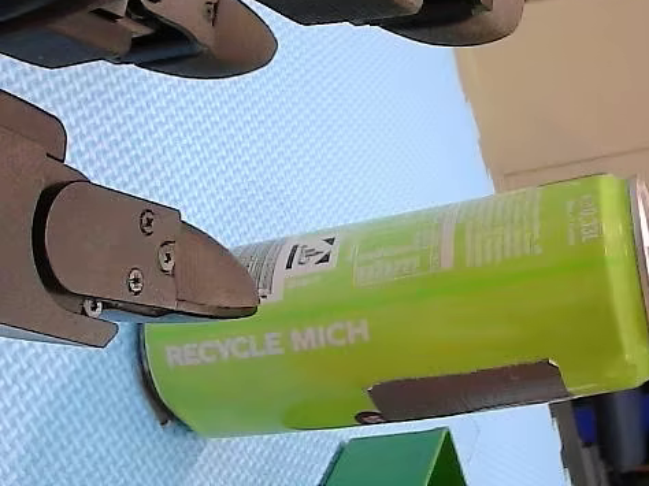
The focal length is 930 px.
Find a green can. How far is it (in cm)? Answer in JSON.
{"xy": [518, 297], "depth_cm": 21.4}
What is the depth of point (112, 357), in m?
0.244
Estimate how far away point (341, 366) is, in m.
0.231
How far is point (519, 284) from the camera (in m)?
0.215
